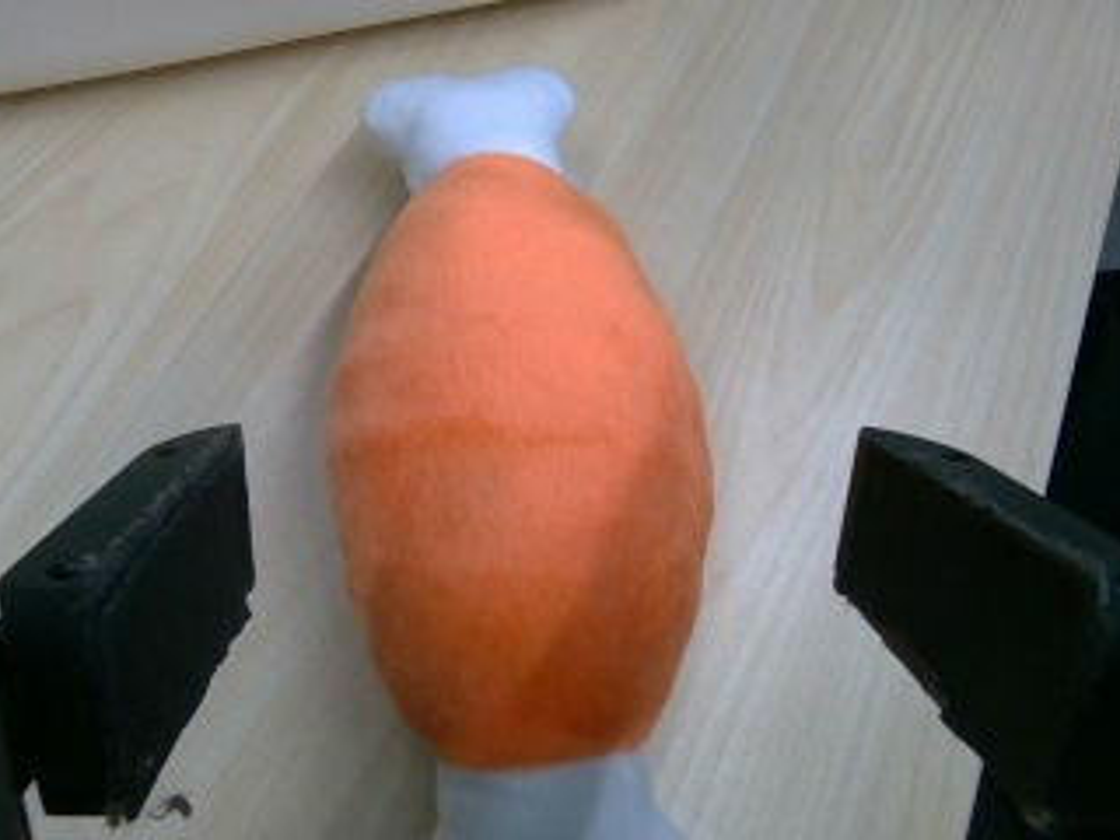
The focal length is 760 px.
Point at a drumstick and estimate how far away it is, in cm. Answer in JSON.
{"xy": [519, 456], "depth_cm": 13.1}
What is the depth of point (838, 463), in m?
0.19
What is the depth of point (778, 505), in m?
0.19
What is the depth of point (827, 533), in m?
0.18
